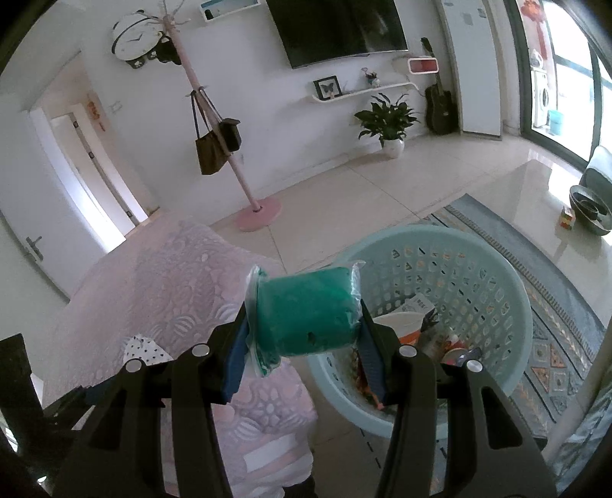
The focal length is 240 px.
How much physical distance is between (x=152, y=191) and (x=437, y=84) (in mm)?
2633

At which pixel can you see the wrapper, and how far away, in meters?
(143,348), 0.191 meters

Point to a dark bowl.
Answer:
(589, 208)

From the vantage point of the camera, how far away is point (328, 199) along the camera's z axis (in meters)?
1.552

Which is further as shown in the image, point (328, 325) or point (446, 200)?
point (446, 200)

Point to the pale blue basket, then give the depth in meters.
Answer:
(497, 275), 0.217 meters

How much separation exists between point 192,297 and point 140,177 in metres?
1.726

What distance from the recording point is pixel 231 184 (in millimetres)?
1683

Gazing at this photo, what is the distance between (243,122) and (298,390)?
1.657 meters

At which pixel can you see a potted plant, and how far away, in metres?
(386, 118), 1.481 metres

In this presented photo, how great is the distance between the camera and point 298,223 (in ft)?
4.799

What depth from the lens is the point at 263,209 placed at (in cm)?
170.1

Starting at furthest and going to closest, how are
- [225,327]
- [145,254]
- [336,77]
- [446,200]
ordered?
[336,77], [446,200], [145,254], [225,327]

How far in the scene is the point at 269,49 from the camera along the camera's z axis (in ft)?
3.748

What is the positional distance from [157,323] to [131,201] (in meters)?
3.203

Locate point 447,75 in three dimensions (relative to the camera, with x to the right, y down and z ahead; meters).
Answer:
(1.360, -1.668, 1.468)

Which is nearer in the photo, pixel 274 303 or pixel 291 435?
pixel 274 303

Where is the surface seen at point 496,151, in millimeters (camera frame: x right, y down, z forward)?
(1655, -848, 1399)

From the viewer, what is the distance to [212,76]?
1.154 metres

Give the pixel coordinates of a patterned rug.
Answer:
[554, 344]

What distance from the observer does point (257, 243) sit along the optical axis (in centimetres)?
145.0

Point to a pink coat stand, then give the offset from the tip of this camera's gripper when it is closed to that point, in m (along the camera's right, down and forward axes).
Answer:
(243, 184), offset (-0.415, -0.482, 1.387)

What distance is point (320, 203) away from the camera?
1540 mm
